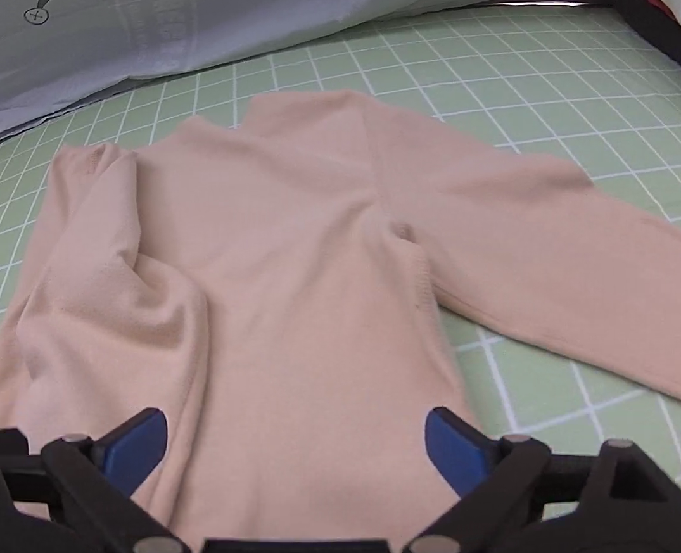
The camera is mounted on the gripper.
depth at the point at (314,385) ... 21.2cm
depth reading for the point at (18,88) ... 43.0cm
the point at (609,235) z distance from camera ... 24.3cm
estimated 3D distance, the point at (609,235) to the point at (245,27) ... 38.7cm
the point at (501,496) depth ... 6.8cm
